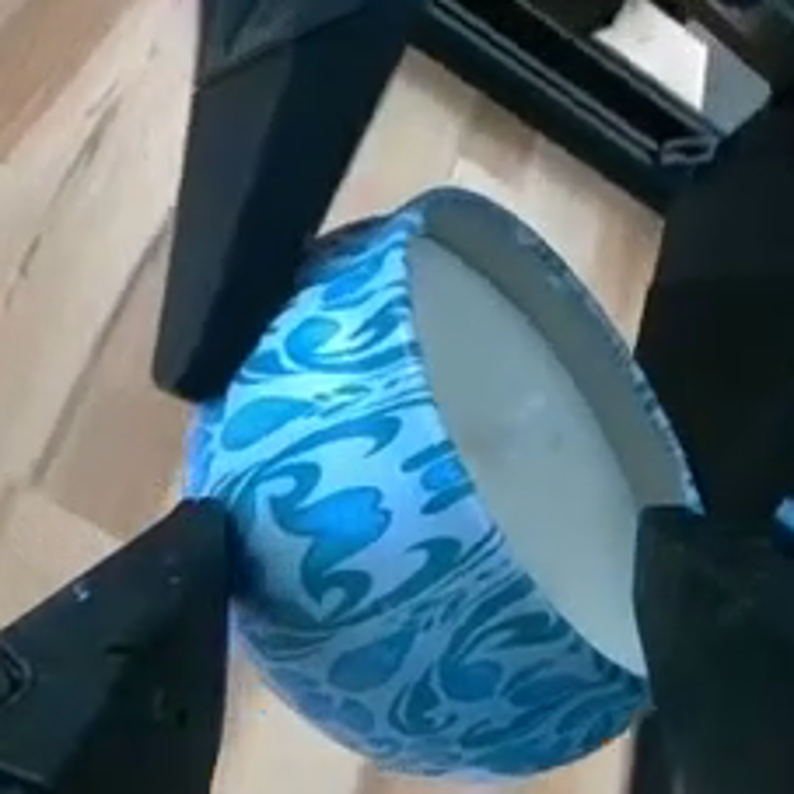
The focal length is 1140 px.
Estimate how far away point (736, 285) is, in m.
0.159
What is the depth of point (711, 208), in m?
0.173
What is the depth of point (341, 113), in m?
0.114
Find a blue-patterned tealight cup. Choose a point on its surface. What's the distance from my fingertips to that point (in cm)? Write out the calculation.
Where the fingertips would meet: at (434, 568), depth ≈ 11.0 cm
Blue-patterned tealight cup: at (435, 449), depth ≈ 9.9 cm
Forward = object depth − fingertip depth = 9.9 − 11.0 = -1.1 cm
Right of the fingertips ≈ -0.1 cm
Down from the fingertips ≈ -1.2 cm
Distance = √(forward² + right² + down²) = √((-1.1)² + (-0.1)² + (-1.2)²) = 1.6 cm
